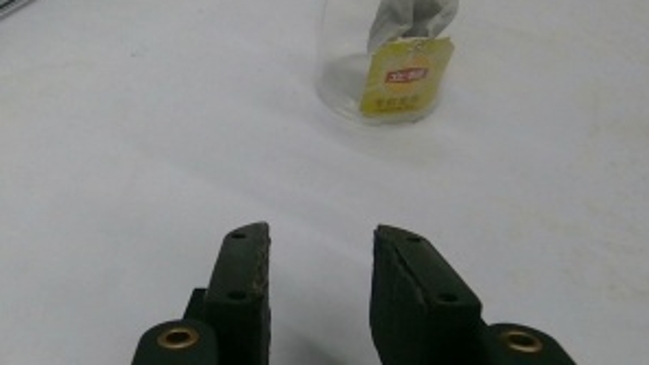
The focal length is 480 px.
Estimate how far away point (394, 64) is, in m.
0.15
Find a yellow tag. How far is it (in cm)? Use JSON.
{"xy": [411, 60], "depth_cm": 15.3}
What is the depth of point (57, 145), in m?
0.17
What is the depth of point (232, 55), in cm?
20.0
